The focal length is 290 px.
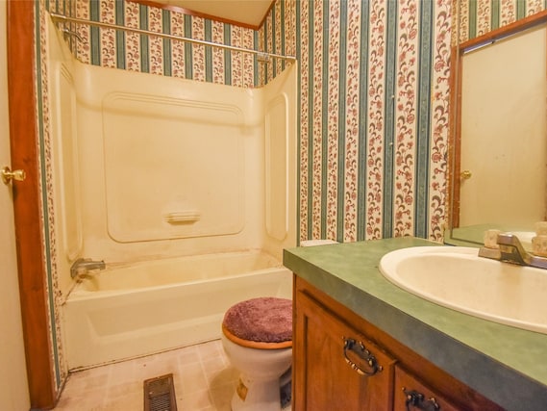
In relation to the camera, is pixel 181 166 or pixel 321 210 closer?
pixel 321 210

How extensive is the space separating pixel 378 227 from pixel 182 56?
84.8 inches

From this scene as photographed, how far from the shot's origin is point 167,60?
2.38 metres

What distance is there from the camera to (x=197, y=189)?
8.12ft

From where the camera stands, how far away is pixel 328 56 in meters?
1.56

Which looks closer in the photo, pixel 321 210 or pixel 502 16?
pixel 502 16

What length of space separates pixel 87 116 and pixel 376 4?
2032mm

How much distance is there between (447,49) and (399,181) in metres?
0.47

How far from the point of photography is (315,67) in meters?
1.68

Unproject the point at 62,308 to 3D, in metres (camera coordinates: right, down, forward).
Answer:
(-1.08, 0.53, 1.51)

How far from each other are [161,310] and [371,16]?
1879 millimetres

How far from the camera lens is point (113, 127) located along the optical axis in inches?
87.4

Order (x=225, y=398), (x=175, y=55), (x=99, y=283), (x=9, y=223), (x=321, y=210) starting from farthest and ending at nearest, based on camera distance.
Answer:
(x=175, y=55) > (x=99, y=283) > (x=321, y=210) > (x=225, y=398) > (x=9, y=223)

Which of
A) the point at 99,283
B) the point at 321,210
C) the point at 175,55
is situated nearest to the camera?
the point at 321,210

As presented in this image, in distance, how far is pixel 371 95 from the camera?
1251 millimetres

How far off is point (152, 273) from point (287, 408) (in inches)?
57.2

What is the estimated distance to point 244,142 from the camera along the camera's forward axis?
260 cm

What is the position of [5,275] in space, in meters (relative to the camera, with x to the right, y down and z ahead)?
(-0.97, 0.25, 1.08)

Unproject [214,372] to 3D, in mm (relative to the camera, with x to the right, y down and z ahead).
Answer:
(-309, 883, 1532)

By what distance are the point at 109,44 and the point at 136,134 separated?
2.26 feet

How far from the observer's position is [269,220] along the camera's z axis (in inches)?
97.7

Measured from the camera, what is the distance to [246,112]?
2.59 m

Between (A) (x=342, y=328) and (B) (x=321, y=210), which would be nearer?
(A) (x=342, y=328)
